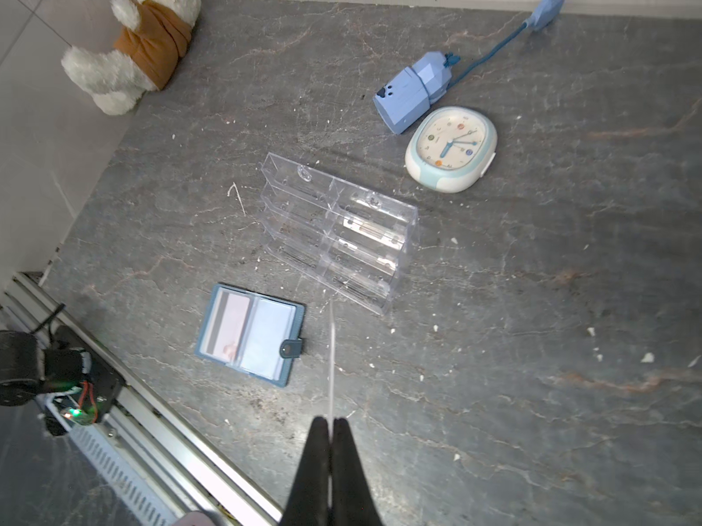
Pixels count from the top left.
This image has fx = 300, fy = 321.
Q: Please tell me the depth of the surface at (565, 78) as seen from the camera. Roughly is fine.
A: The surface at (565, 78) sits about 0.40 m away.
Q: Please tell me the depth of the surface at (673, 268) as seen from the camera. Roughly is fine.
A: The surface at (673, 268) sits about 0.32 m away.
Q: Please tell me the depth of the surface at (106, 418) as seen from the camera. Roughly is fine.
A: The surface at (106, 418) sits about 0.44 m away.
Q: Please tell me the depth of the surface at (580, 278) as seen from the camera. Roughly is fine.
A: The surface at (580, 278) sits about 0.34 m away.
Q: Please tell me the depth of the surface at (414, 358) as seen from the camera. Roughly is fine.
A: The surface at (414, 358) sits about 0.36 m away.
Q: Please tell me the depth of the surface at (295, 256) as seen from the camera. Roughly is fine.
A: The surface at (295, 256) sits about 0.43 m away.
